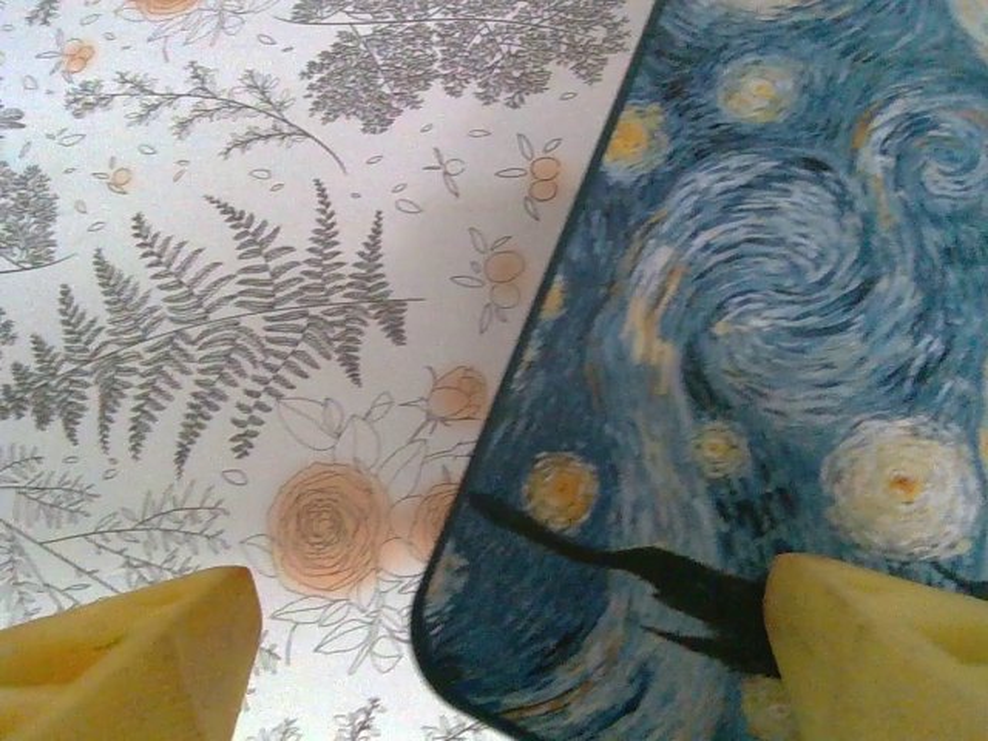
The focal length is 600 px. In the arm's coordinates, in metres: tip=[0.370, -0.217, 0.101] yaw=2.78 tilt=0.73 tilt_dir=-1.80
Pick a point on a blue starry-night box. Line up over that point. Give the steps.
Blue starry-night box: pixel (772, 309)
Where the gripper would land: (516, 587)
Offset right in the picture ~ 0.047 m
Offset up in the picture ~ 0.046 m
Picture right, in the arm's axes = (cos(yaw), sin(yaw)) = (cos(2.78), sin(2.78)) = (-0.935, 0.354)
Picture up, in the arm's axes = (-sin(yaw), cos(yaw)) = (-0.354, -0.935)
Move = offset right * picture right + offset up * picture up = 0.047 * (-0.935, 0.354) + 0.046 * (-0.354, -0.935) = (-0.060, -0.026) m
Goal = tip + move = (0.370, -0.217) + (-0.060, -0.026) = (0.310, -0.243) m
Length of the move = sqrt((-0.060)**2 + (-0.026)**2) = 0.065 m
Lined up to begin with (within 0.02 m)? 0.065 >= 0.02, so no
